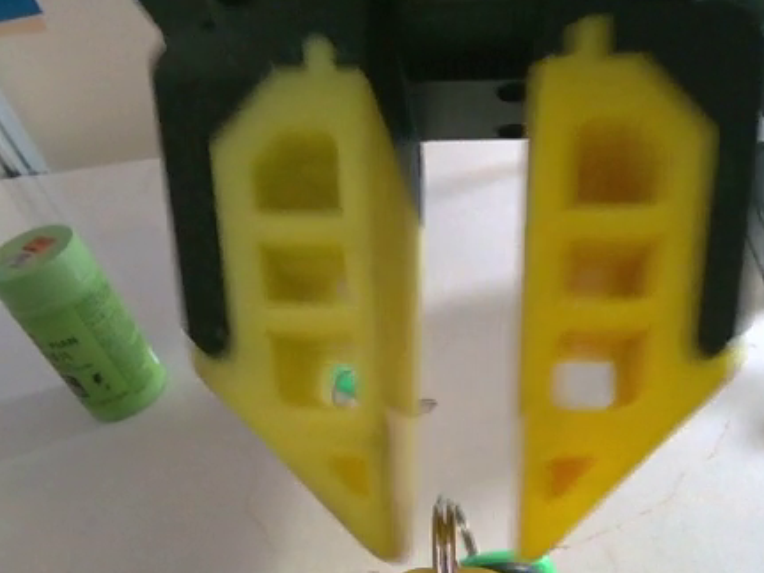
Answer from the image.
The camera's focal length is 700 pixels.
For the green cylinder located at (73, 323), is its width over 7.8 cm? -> No
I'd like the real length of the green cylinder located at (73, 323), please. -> Approximately 11.5 cm
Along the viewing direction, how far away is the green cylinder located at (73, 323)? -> Approximately 36.3 cm
